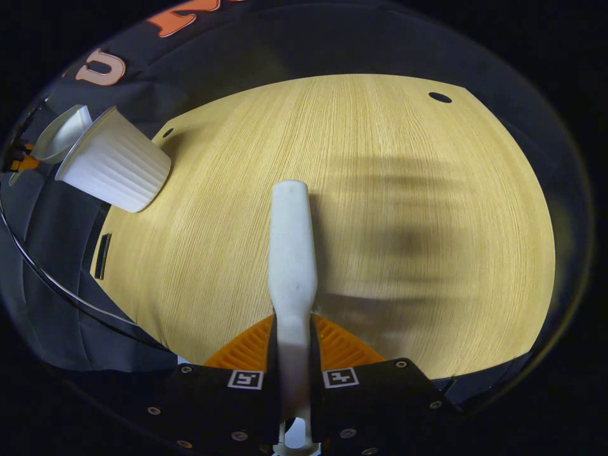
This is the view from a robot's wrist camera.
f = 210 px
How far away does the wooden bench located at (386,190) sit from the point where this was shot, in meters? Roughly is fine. 0.18 m.
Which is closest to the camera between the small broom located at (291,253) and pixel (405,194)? The small broom located at (291,253).
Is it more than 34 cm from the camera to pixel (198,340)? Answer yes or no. No.
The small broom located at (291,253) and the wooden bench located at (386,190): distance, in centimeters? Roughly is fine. 11 cm.
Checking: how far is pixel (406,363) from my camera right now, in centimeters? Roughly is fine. 6 cm.
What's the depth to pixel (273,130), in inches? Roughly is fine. 10 in.
